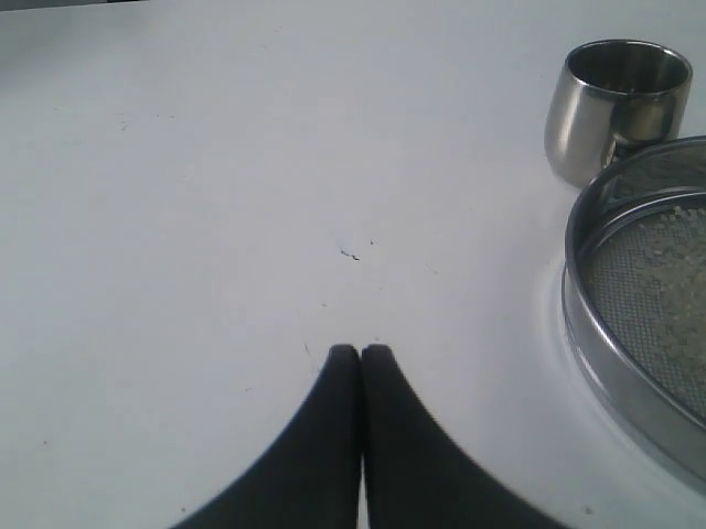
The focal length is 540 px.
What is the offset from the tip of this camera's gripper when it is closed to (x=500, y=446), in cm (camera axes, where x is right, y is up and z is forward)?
(6.3, -5.8, 11.8)

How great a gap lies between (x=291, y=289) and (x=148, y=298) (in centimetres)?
8.4

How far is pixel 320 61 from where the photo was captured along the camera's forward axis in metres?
0.526

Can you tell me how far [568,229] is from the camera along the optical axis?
10.49 inches

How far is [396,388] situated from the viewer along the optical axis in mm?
95

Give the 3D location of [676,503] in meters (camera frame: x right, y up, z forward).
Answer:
(0.128, -0.104, 0.215)

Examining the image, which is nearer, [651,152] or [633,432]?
[633,432]

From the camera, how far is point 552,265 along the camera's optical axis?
0.312m

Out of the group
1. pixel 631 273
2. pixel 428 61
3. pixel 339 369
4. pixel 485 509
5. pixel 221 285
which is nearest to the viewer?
pixel 485 509

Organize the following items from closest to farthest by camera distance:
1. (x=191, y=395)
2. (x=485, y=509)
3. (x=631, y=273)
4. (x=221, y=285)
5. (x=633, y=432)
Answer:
1. (x=485, y=509)
2. (x=633, y=432)
3. (x=191, y=395)
4. (x=631, y=273)
5. (x=221, y=285)

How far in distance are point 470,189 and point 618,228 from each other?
94 mm

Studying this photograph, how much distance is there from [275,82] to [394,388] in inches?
17.68

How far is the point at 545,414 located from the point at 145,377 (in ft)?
0.641

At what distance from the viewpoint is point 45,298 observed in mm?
325

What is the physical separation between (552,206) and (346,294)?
146 mm

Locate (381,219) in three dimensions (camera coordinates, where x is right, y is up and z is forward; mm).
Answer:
(20, 13, 352)

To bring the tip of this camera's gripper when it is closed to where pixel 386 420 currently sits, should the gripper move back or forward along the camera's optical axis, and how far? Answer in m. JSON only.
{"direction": "back", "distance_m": 0.035}

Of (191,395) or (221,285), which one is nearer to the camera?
(191,395)

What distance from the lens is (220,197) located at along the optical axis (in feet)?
1.256

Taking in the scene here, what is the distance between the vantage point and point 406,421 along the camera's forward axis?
8.4cm

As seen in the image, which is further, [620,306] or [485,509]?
[620,306]

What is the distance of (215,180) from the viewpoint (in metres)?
0.398

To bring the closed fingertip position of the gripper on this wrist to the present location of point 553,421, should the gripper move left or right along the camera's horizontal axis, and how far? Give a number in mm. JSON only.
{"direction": "right", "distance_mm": 88}

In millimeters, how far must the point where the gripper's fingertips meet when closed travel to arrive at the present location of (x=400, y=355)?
160

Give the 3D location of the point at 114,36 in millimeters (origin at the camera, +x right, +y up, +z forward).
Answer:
(-263, 226, 610)

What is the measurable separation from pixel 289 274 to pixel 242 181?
0.106 metres

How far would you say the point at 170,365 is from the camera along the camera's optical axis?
0.283 metres
